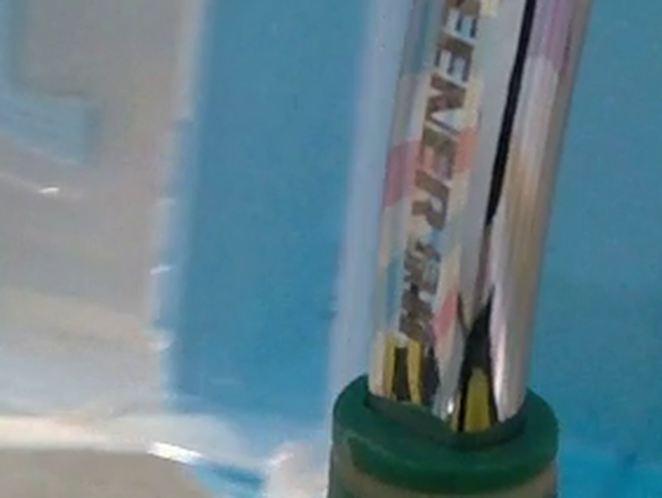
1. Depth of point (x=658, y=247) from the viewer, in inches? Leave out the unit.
9.2
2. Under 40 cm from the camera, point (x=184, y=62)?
Yes.
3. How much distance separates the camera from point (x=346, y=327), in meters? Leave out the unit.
0.272
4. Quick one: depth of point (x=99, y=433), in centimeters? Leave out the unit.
19.6
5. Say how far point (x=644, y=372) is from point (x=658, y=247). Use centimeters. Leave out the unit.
3.3
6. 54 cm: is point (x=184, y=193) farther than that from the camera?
No.
